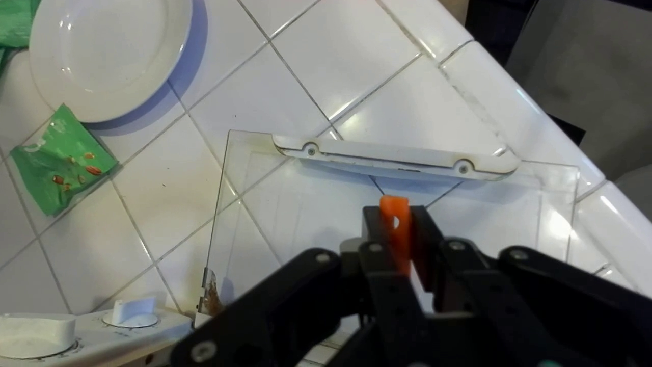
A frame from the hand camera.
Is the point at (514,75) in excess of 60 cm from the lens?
yes
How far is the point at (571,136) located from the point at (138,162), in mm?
1128 mm
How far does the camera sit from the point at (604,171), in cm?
114.7 cm
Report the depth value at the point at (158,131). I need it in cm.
39.0 cm
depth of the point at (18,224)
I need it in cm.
41.9 cm
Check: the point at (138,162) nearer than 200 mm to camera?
no
